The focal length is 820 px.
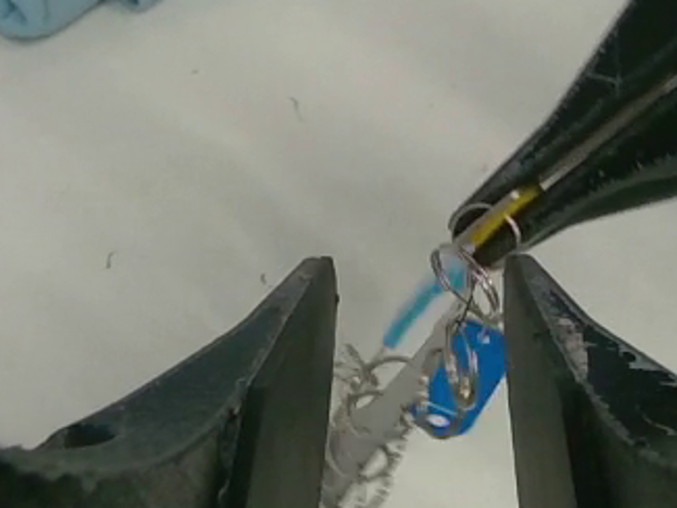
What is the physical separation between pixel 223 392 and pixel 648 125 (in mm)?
115

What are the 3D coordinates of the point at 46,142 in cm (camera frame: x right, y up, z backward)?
(-13.8, 5.4, -40.0)

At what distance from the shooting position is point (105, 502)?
0.047 meters

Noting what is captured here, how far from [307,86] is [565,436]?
0.399m

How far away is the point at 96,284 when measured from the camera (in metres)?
0.369

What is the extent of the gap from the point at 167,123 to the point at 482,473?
0.754 feet

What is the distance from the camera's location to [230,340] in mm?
107

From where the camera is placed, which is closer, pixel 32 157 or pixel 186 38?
pixel 32 157

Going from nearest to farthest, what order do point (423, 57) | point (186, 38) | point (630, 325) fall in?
point (630, 325)
point (186, 38)
point (423, 57)

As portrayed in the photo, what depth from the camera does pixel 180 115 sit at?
0.428m

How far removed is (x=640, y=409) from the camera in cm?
7.9

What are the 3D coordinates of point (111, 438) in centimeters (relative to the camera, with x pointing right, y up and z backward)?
(-2.0, -1.6, -7.6)

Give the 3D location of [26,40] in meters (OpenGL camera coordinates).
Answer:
(-0.160, 0.111, -0.428)

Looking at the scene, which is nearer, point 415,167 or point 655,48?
point 655,48

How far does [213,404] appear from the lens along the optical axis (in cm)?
8.6

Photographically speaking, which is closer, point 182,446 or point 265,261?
point 182,446

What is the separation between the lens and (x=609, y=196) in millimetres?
203

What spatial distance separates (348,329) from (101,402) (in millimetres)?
111

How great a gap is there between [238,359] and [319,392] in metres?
0.028

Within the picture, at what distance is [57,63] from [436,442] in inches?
10.52

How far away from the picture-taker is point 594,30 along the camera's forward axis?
1.846ft

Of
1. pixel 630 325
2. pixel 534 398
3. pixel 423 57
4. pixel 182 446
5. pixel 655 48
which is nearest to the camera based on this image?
pixel 182 446

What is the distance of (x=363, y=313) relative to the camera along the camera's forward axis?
393mm
